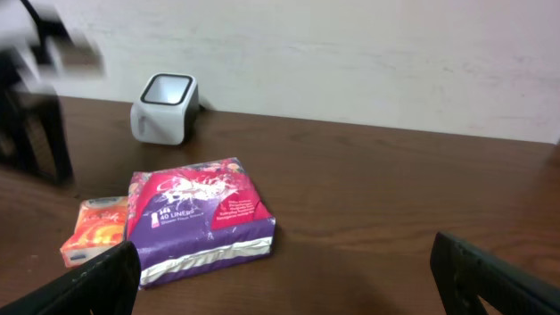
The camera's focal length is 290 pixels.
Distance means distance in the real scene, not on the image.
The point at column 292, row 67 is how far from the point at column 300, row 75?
0.9 inches

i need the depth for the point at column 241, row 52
21.8 inches

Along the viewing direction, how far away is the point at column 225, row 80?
23.0 inches

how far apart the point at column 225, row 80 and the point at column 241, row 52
2.6 inches

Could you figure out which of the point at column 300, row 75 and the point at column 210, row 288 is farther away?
the point at column 300, row 75

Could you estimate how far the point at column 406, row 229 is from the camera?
13.9 inches

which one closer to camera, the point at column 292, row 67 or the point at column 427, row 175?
the point at column 427, row 175

